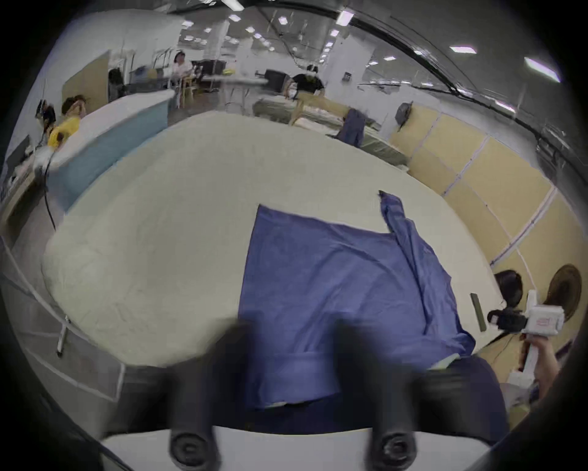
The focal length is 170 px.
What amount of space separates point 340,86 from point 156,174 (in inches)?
270.20

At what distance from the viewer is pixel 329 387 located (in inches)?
7.19

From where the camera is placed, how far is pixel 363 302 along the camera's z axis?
0.290 metres

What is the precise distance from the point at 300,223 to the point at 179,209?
0.269 m

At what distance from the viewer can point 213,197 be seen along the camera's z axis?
1.192 feet

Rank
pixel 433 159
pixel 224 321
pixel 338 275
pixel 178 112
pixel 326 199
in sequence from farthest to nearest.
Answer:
pixel 178 112 > pixel 433 159 > pixel 326 199 > pixel 338 275 > pixel 224 321

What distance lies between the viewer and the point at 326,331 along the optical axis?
9.48 inches

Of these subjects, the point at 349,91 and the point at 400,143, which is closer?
the point at 400,143

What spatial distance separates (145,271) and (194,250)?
0.097m

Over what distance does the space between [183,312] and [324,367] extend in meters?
0.218

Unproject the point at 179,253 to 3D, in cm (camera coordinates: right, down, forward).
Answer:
(-20.0, 2.9, 26.0)

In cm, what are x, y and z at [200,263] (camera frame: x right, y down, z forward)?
(-15.7, 4.5, 26.3)

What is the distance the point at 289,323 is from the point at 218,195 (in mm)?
308

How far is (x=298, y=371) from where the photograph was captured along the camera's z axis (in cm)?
19.1

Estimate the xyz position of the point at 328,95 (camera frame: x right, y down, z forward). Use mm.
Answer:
(1224, -5046, 4822)

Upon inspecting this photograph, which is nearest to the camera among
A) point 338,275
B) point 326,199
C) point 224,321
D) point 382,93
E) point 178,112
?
point 224,321

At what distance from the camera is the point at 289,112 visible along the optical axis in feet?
5.436

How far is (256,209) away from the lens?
1.240 feet

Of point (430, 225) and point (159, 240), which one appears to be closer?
point (159, 240)

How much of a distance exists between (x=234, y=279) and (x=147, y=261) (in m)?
0.163

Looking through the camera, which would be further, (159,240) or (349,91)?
(349,91)

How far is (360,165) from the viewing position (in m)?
0.774

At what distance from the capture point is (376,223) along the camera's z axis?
48.2 cm
